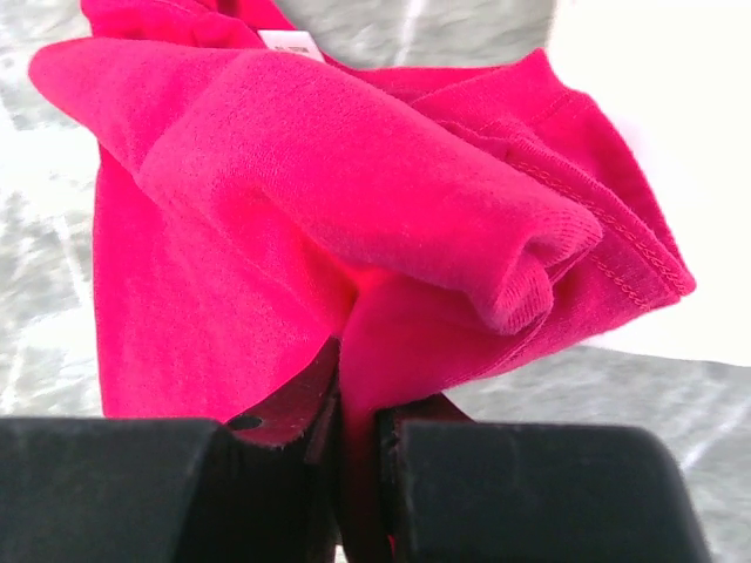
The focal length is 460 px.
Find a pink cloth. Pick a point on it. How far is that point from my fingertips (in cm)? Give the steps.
Where the fingertips would meet: at (368, 336), depth ≈ 14.9 cm
Pink cloth: at (458, 222), depth ≈ 8.3 cm
Ahead = object depth - fingertip depth = 8.3 - 14.9 = -6.6 cm
Right of the fingertips ≈ 1.8 cm
Down from the fingertips ≈ -2.9 cm
Distance = √(ahead² + right² + down²) = √((-6.6)² + 1.8² + (-2.9)²) = 7.4 cm
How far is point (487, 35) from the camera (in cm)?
21.9
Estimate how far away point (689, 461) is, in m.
0.30
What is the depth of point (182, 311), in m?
0.21
